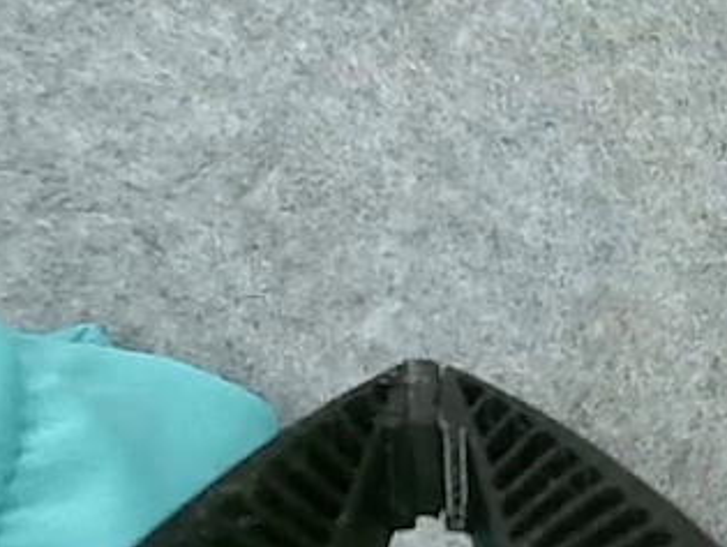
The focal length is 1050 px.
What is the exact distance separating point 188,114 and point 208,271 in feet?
0.088

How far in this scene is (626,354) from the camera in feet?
0.594

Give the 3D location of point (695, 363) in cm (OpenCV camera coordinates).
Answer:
(5.8, 1.6, 18.2)

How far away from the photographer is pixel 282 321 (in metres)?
0.174

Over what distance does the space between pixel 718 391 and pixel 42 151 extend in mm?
120

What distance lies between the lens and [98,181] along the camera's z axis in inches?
6.87

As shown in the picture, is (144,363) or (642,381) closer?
(144,363)

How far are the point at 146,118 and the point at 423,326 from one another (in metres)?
0.057

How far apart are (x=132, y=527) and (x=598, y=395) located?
0.084 m

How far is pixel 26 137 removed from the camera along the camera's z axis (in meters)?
0.174

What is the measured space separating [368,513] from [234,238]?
74 millimetres

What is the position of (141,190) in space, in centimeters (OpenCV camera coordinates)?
(-3.5, -1.4, 17.5)

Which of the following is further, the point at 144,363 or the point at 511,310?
the point at 511,310

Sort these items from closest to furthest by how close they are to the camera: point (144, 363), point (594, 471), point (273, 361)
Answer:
1. point (594, 471)
2. point (144, 363)
3. point (273, 361)

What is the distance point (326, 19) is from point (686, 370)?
0.290 ft

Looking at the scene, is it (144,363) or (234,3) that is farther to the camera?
(234,3)

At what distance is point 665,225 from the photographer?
187 mm

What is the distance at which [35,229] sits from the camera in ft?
0.563

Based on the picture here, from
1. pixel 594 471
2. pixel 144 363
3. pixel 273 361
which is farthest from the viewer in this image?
pixel 273 361

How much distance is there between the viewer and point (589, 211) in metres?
0.185

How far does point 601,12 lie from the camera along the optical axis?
193mm

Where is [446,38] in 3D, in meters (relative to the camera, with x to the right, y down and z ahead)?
(0.015, -0.042, 0.188)

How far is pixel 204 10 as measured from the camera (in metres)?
0.182
